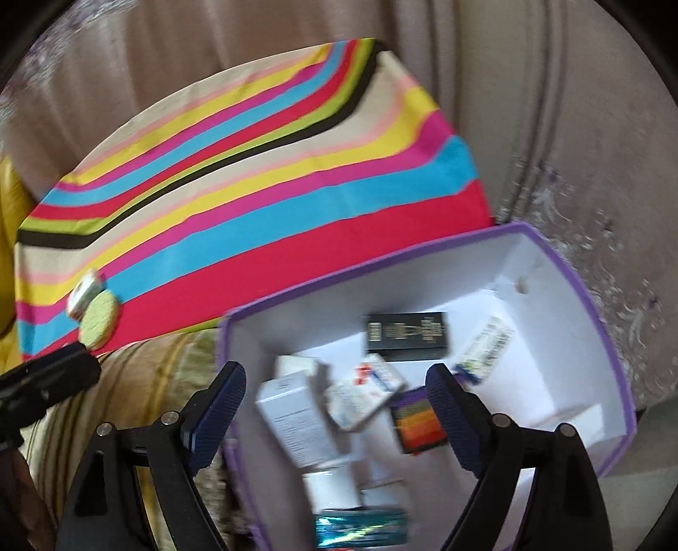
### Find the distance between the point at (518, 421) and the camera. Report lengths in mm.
Somewhere near 204 millimeters.

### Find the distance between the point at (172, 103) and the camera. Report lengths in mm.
Somewhere near 422 millimeters.

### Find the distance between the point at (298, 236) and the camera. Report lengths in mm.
Somewhere near 245 millimeters.

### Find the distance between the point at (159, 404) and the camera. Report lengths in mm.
Somewhere near 128 millimeters.

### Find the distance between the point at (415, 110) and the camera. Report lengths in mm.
Somewhere near 266 millimeters.

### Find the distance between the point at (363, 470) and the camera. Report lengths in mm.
Somewhere near 204 millimeters.

